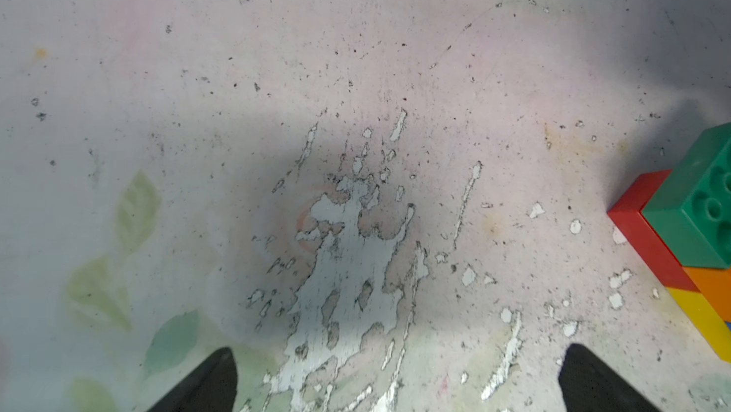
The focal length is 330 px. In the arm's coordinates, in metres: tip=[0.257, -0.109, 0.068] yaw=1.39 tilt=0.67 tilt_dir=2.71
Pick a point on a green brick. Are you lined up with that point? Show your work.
Green brick: pixel (708, 205)
Spot straight below the gripper: (374, 302)
Gap right in the picture ≈ 0.137 m
Gap up in the picture ≈ 0.040 m
Picture right, in the arm's axes = (cos(yaw), sin(yaw)) = (cos(1.39), sin(1.39)) = (0.180, 0.984)
Picture up, in the arm's axes = (-sin(yaw), cos(yaw)) = (-0.984, 0.180)
Move = gap right × picture right + gap up × picture up = 0.137 × (0.180, 0.984) + 0.040 × (-0.984, 0.180) = (-0.015, 0.142) m
New position = tip + move = (0.257, -0.109) + (-0.015, 0.142) = (0.242, 0.033) m
Distance to move = √((-0.015)² + 0.142²) = 0.143 m
Lined up (within 0.02 m)? 0.143 ≥ 0.02, so no
